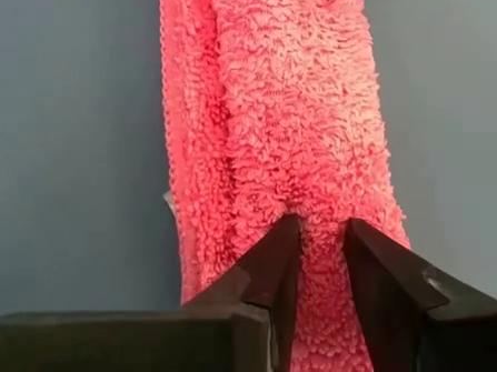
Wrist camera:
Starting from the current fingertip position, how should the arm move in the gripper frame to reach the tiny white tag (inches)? Left 1.9 inches, up 0.3 inches, forward 0.4 inches
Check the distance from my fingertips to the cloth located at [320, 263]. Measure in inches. Around 0.3 inches
